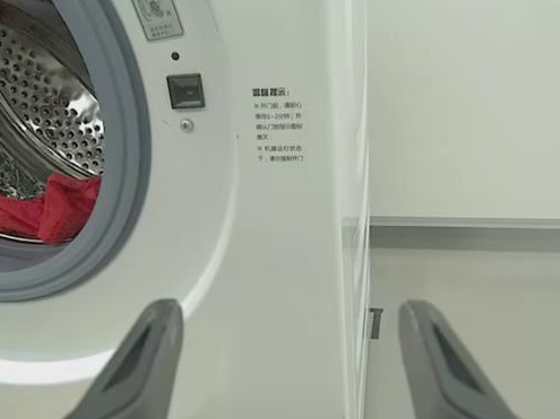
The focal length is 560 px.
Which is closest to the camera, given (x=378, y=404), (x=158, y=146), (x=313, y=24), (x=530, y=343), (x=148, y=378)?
(x=148, y=378)

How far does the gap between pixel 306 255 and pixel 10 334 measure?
267 millimetres

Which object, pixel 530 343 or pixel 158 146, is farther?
pixel 530 343

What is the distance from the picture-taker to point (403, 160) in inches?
36.23

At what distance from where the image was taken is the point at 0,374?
454 millimetres

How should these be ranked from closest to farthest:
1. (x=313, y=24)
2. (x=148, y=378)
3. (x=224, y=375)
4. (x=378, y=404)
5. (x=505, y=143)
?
(x=148, y=378), (x=313, y=24), (x=224, y=375), (x=378, y=404), (x=505, y=143)

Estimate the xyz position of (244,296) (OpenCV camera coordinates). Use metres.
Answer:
(-0.024, 0.059, 0.375)

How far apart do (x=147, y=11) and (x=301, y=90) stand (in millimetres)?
96

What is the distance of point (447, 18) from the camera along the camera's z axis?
0.803 m

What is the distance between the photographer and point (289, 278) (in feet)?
1.190

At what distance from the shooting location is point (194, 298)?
38.9cm

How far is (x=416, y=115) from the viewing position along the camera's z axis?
2.886 ft

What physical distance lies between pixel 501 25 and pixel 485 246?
15.19 inches

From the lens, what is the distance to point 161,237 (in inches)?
15.12

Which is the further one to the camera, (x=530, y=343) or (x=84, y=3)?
(x=530, y=343)

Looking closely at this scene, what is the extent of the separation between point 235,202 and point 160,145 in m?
0.061

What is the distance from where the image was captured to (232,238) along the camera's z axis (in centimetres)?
35.5

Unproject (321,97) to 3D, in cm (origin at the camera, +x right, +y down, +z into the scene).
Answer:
(2.2, -6.0, 30.8)

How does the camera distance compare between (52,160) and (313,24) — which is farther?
(52,160)

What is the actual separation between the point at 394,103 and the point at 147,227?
58.5cm

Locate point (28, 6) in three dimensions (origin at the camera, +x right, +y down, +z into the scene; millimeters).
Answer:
(-289, -233, 655)

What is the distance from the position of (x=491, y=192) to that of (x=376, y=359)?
357mm

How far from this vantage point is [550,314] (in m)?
0.818
